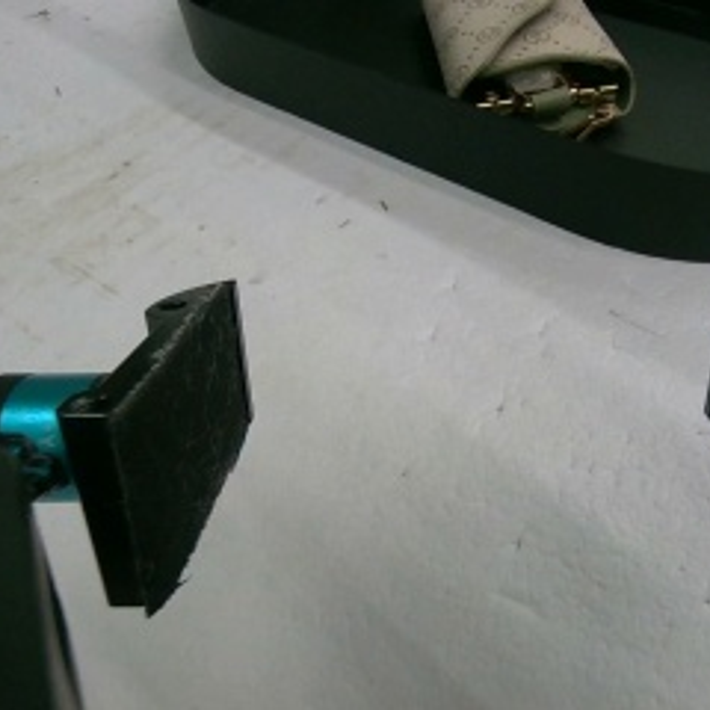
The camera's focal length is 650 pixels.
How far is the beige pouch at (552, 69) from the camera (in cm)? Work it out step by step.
True size ≈ 6.2 cm
Opposite edges: (442, 69), (628, 69)
Size in the image = 628 - 442 = 186 px
Distance from the camera = focal length × true size / size in the image = 650 × 6.2 / 186 = 21.7 cm
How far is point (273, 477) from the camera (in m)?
0.142
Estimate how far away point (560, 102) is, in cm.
20.9
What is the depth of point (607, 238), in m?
0.185
